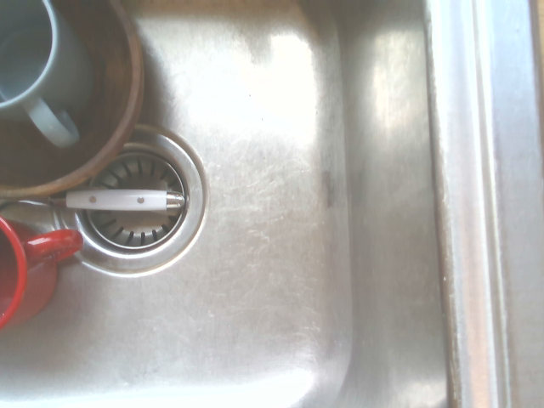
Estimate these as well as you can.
Input: how far between the surface at 138,297 and the surface at 156,61
[millimetres] A rough figure will do.
Output: 181mm.
Input: how far between the surface at 48,343 and the surface at 242,99
[millimetres] A rough figure will do.
Output: 234mm.
Input: how far between the surface at 283,17 and the surface at 252,183
[millimetres] A rough figure will do.
Output: 131mm.
Input: Work out how far the surface at 48,343 is from the camera's viewpoint. [millimetres] A rough figure will do.
Output: 386mm.
Input: From the camera, how far is the surface at 156,61 (millimetres)? A rough figure will do.
Output: 400mm.
Input: How much distance separates the camera from the surface at 296,250 (millimetres)? A rough figure will do.
Output: 393mm.
Input: Depth of the surface at 138,297 from the viewer (millimetres)? A rough figure will do.
Output: 388mm.
Input: Give the depth of the surface at 283,17 relative to the camera. [millimetres] A rough figure will do.
Output: 401mm.
